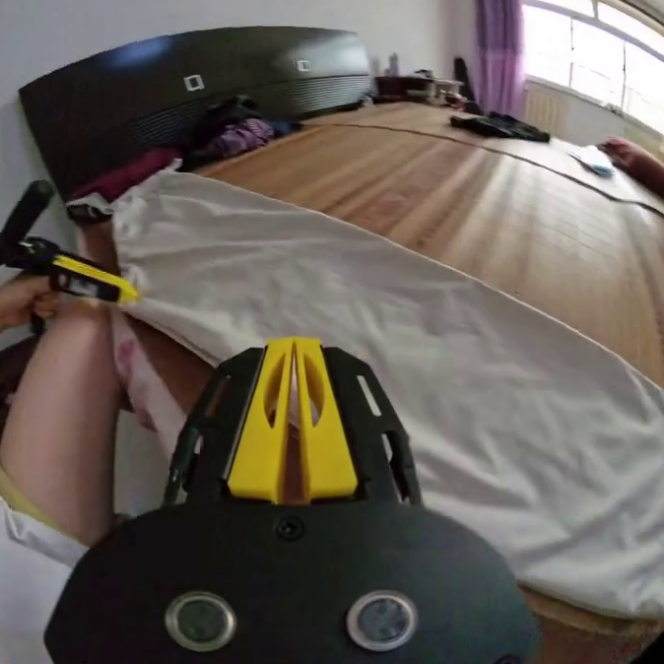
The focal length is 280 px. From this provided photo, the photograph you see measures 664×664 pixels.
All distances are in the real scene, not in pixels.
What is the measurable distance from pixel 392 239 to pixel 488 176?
78.3 centimetres

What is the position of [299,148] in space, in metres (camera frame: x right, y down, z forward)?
(-0.162, -1.100, 1.453)

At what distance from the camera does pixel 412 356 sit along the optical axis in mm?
501

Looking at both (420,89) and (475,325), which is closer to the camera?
(475,325)

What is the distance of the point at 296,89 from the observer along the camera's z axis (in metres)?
2.31

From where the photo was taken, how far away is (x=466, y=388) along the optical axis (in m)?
0.46

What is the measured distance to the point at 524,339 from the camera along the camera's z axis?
20.03 inches

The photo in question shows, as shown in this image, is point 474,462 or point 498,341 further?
point 498,341

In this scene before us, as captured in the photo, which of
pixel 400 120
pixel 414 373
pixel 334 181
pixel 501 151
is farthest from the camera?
pixel 400 120

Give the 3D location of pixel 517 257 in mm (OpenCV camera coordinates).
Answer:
(551, -202, 713)

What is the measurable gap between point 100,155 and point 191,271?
1.87 meters

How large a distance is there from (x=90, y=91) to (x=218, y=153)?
4.029 feet

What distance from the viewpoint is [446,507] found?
33.4 cm

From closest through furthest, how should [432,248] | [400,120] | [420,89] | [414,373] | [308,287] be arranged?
1. [414,373]
2. [308,287]
3. [432,248]
4. [400,120]
5. [420,89]

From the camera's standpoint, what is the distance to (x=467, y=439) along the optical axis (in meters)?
0.40

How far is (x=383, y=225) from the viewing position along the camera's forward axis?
82.8 centimetres

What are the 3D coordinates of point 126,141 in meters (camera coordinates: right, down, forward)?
(-1.535, -1.461, 1.436)

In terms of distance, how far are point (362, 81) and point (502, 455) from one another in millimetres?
4420

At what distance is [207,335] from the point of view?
1.728 feet

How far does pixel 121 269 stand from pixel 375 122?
2.15 metres

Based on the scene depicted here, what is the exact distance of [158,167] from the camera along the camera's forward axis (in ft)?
3.94

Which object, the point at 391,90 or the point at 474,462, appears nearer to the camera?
the point at 474,462

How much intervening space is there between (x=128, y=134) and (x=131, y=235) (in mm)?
1554
